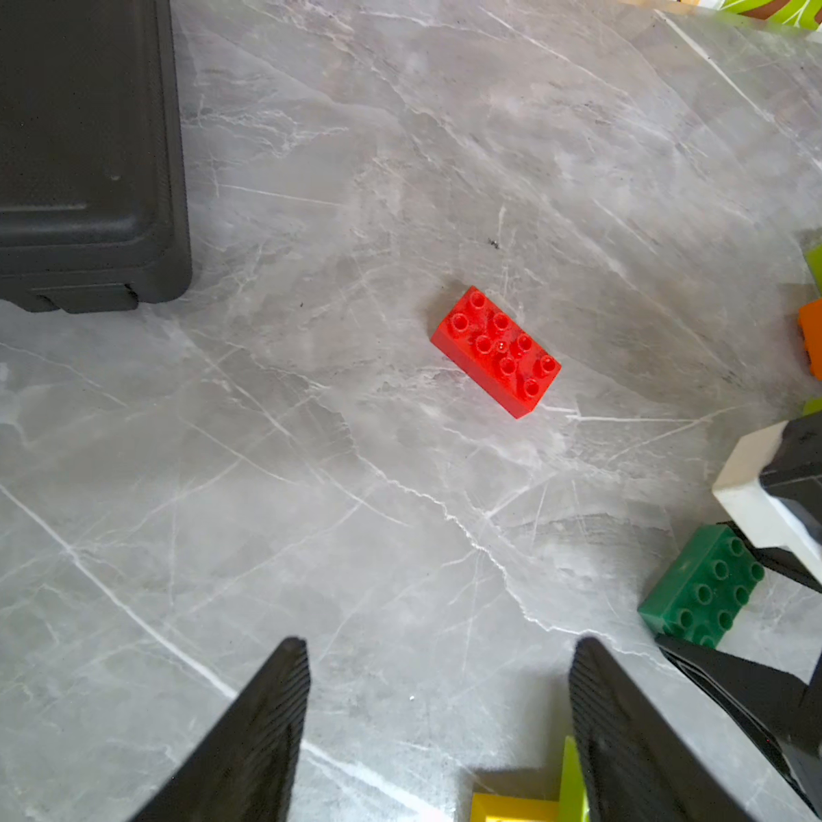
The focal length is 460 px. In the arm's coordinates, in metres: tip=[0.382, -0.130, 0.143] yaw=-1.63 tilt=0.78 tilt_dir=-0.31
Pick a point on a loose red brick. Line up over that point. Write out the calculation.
Loose red brick: at (494, 350)
Where the gripper would land: (373, 600)
Gap right in the picture ≈ 0.057 m
Gap up in the picture ≈ 0.115 m
Picture right, in the arm's axes = (cos(yaw), sin(yaw)) = (cos(-1.63), sin(-1.63)) = (-0.059, -0.998)
Picture up, in the arm's axes = (-sin(yaw), cos(yaw)) = (0.998, -0.059)
Move = gap right × picture right + gap up × picture up = 0.057 × (-0.059, -0.998) + 0.115 × (0.998, -0.059) = (0.111, -0.064) m
Target = tip + move = (0.382, -0.130) + (0.111, -0.064) = (0.493, -0.194) m
Distance to move = √(0.111² + (-0.064)²) = 0.128 m
Lined up before the move (within 0.02 m)? 0.128 ≥ 0.02, so no
